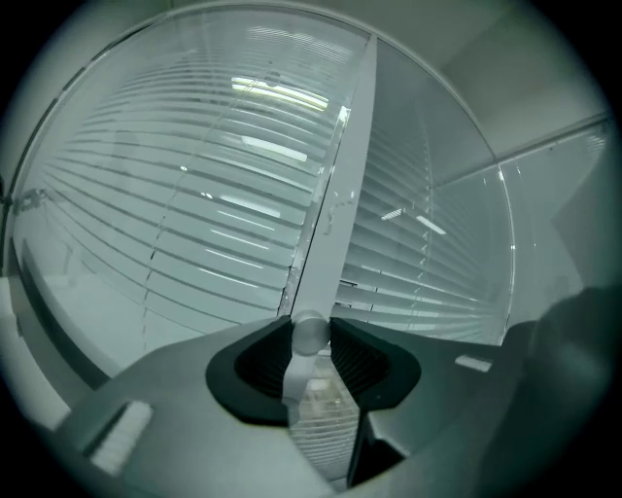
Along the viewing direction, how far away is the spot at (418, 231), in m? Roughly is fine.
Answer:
0.19 meters
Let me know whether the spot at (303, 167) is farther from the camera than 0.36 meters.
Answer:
no
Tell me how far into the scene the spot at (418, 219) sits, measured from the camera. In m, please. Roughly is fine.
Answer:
0.19 meters
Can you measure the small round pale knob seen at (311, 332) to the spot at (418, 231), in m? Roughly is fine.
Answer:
0.20 meters
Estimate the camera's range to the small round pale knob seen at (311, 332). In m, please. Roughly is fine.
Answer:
0.11 meters
